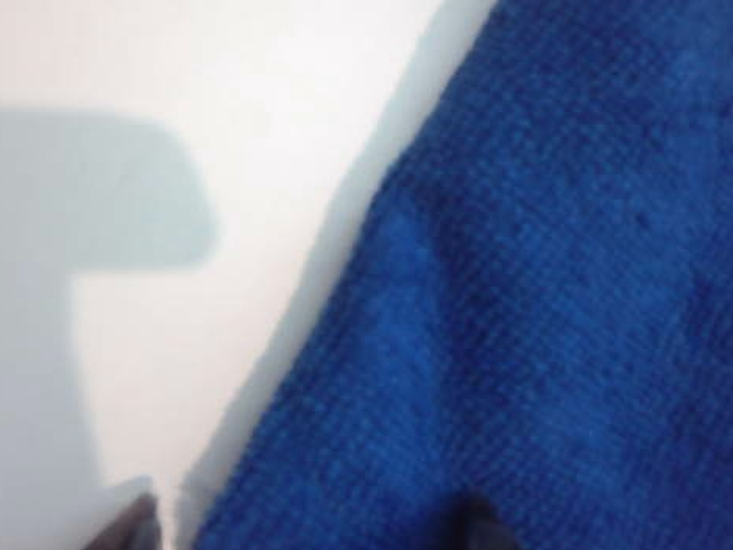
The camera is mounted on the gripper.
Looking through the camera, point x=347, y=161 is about 12 centimeters away.
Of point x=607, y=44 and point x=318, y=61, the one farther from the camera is point x=318, y=61.
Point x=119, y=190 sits 11 centimeters from the camera.
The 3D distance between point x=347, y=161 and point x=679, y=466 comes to 7 centimeters.
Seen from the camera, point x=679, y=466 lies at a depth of 11 centimeters.
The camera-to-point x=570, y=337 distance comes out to 10 centimeters.
